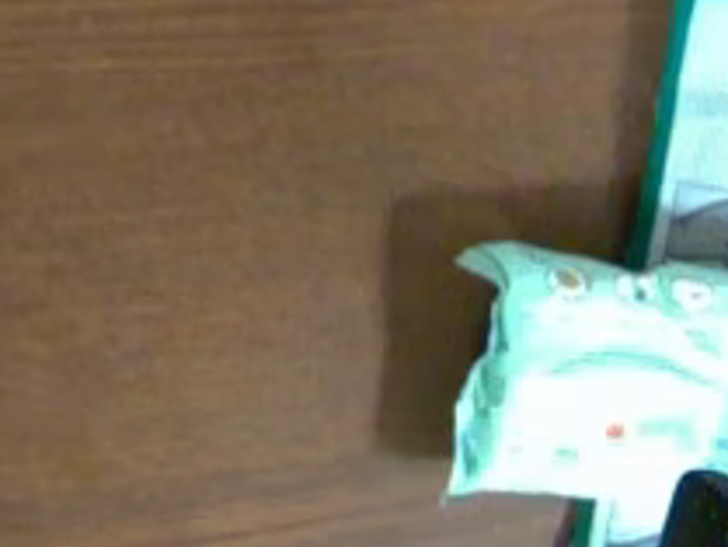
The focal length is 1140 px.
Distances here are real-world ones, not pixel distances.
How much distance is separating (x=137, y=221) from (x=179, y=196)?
0.016m

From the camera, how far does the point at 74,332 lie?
35.2 cm

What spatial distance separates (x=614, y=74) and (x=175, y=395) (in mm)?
179

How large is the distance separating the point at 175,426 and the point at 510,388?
102 millimetres

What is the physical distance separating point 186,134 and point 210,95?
15 mm

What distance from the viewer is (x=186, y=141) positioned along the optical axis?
14.20 inches

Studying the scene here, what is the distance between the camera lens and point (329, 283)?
1.222ft

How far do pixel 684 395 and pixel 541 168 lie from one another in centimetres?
8.2

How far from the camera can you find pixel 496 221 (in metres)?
0.386

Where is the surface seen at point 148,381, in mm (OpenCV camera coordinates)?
(-69, 34, 358)

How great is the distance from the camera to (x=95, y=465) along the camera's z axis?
0.354m

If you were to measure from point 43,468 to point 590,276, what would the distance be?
0.574 feet

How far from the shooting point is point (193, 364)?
1.187 ft

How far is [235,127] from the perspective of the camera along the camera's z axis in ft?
1.197

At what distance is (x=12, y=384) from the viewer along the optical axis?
348 mm

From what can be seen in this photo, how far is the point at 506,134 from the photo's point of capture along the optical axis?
387 millimetres

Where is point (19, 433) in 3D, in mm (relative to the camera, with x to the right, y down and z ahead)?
(-108, 51, 348)

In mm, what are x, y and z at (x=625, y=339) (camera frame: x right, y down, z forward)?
(72, 18, 354)
